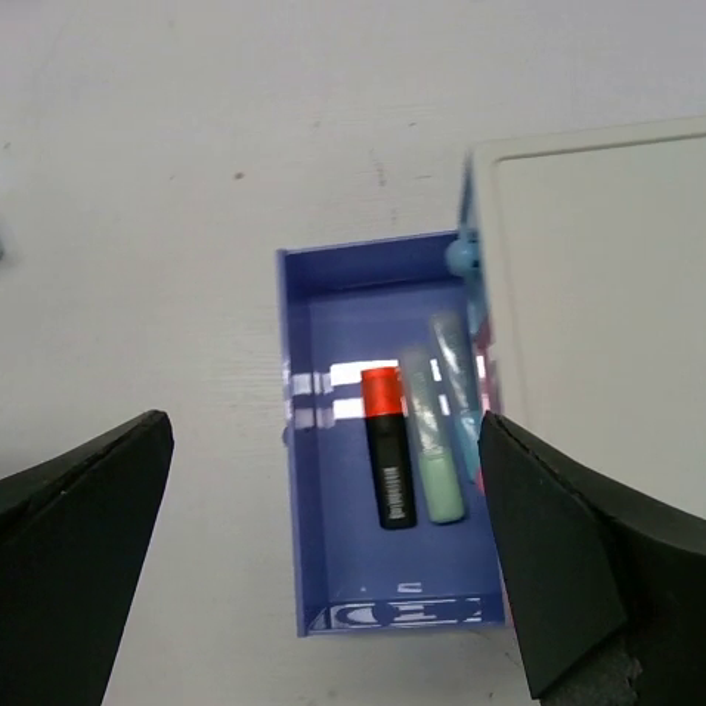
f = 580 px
The orange-capped marker near (387,464): how far in front of the fingers, along the direction the hand points? Give it in cm.
around 10.6 centimeters
How should I move, left or right, to get my gripper in line with the white drawer box near (644,296)?
right
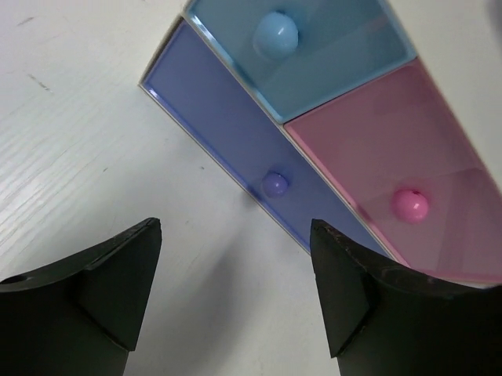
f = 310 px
The purple drawer near (212,117): how far in front of the fingers, along the direction the hand points? Give it in cm.
around 8.5 centimeters
How should I move, left or right, to get my gripper in line with the purple drawer near (212,117)?
left
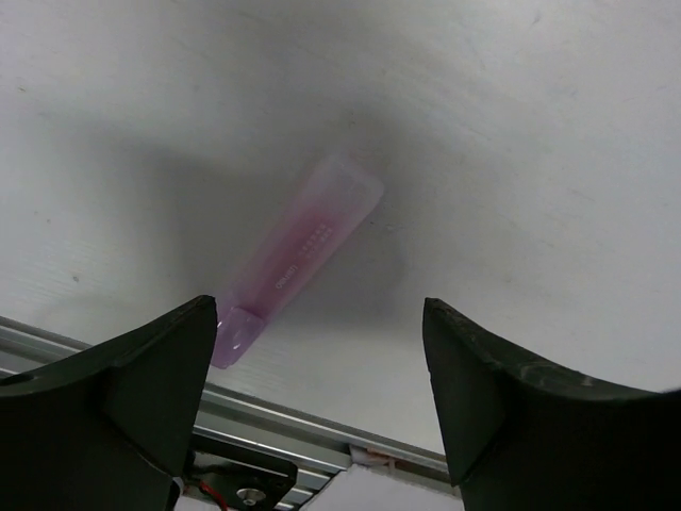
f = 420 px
The translucent pink highlighter: how far in front of the fingers, along the direction the hand points? Give it in cm.
around 1.7 centimeters
